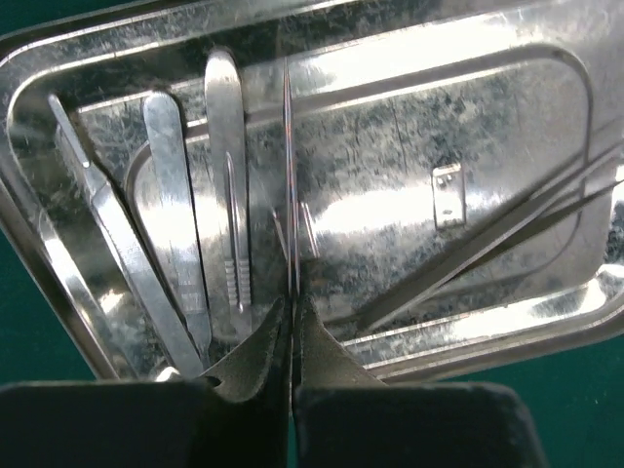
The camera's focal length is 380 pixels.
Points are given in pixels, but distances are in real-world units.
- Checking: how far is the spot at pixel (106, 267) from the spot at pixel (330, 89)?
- The Euclidean distance from the spot at pixel (106, 267) to the spot at pixel (330, 89) measures 10.6 centimetres.
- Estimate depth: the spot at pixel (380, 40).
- The spot at pixel (380, 40) is at a depth of 12.0 centimetres.
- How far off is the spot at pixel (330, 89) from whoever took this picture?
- The spot at pixel (330, 89) lies at roughly 12.5 centimetres from the camera.
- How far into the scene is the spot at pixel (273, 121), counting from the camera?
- The estimated depth of the spot at pixel (273, 121) from the camera is 12.8 centimetres.
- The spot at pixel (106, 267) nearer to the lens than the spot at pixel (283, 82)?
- nope
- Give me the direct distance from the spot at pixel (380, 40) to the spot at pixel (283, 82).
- Measured in 3D, the distance from the spot at pixel (380, 40) to the spot at pixel (283, 82) is 3.4 centimetres.
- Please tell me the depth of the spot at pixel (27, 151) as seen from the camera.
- In camera coordinates, the spot at pixel (27, 151) has a depth of 12.3 centimetres.
